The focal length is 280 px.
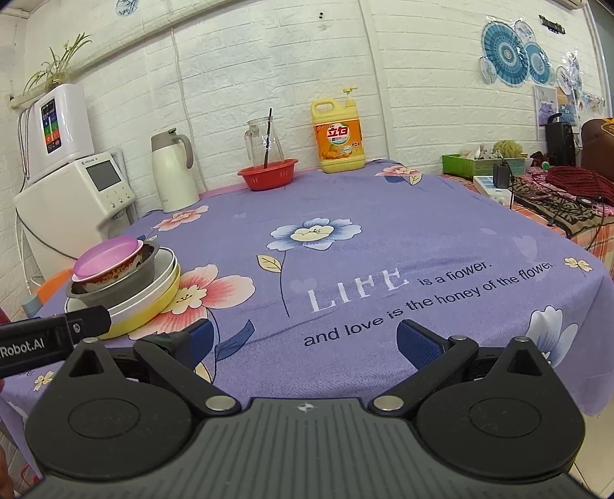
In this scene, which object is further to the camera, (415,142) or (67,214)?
(415,142)

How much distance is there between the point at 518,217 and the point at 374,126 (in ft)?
2.32

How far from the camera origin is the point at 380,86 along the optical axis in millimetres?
875

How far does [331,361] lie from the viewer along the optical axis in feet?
0.66

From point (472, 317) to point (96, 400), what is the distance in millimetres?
247

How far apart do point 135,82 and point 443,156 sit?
3.939ft

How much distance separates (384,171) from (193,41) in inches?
31.38

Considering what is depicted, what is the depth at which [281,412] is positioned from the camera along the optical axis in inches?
2.12

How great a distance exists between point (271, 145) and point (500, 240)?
2.239ft

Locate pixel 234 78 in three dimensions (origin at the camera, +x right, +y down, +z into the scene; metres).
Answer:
(-0.245, -0.583, 0.825)

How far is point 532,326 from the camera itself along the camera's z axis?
0.17m

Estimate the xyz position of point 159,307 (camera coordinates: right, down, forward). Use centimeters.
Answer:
(-17.1, 6.6, 29.5)

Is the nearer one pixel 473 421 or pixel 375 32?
pixel 473 421

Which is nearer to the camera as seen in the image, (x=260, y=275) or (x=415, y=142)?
(x=260, y=275)

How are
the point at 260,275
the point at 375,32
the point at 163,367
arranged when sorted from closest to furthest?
the point at 163,367
the point at 260,275
the point at 375,32

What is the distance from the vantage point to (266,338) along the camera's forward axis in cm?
23.7

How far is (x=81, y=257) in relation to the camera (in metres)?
0.31

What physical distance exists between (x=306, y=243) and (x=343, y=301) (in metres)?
0.16

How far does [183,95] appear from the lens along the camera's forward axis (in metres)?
0.82

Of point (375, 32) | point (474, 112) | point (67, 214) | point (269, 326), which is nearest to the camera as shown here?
point (269, 326)

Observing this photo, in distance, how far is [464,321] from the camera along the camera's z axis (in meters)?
0.20

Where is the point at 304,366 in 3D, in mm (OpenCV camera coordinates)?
(-1, 87, 200)

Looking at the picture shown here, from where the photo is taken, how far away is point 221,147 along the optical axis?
0.92 metres
